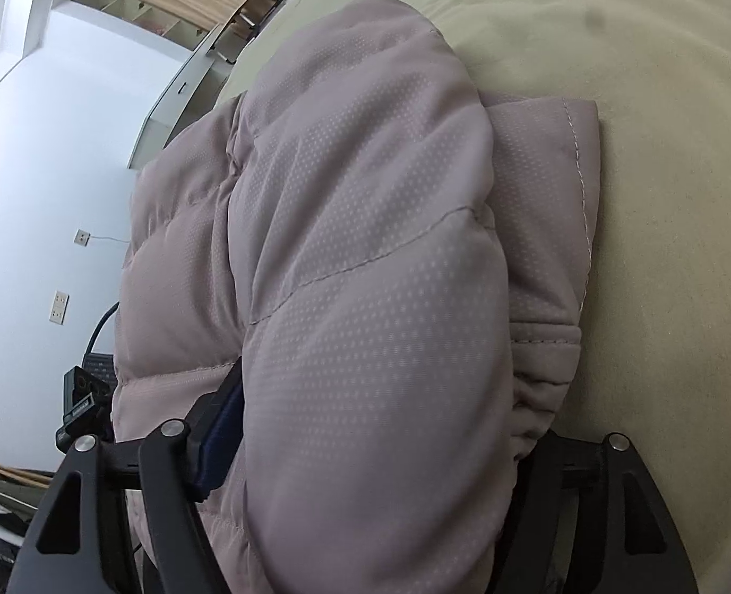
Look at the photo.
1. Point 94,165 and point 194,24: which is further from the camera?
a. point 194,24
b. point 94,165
a.
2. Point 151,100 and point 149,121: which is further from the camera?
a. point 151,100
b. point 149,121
a.
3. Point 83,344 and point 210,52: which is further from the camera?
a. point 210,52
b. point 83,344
a.
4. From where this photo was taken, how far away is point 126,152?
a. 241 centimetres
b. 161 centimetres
b.
